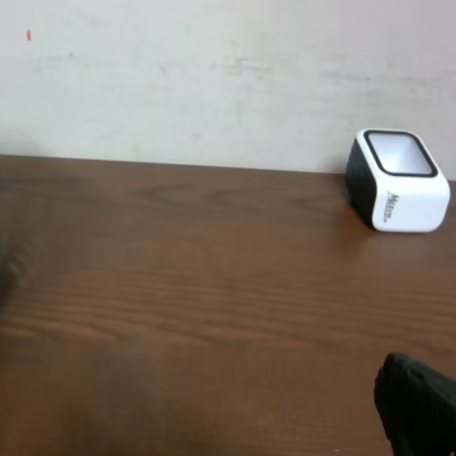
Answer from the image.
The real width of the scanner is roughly 12cm.
